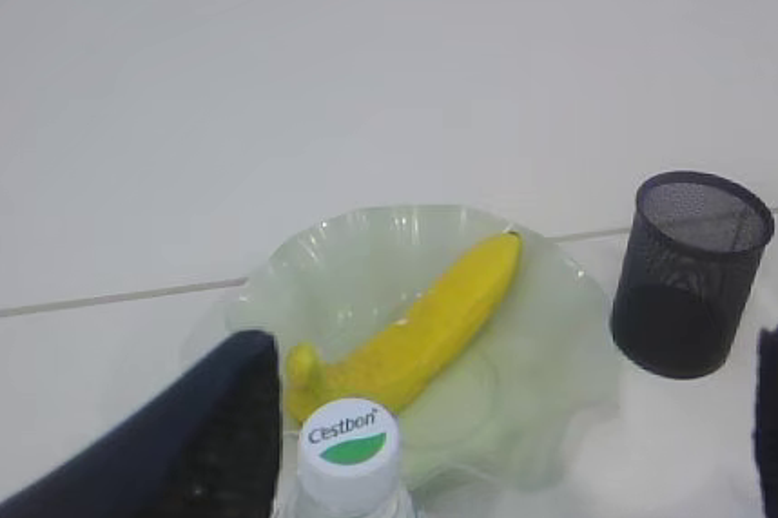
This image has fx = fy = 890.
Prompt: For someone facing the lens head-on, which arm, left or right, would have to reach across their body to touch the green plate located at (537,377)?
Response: right

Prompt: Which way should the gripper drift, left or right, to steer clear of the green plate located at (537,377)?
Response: left

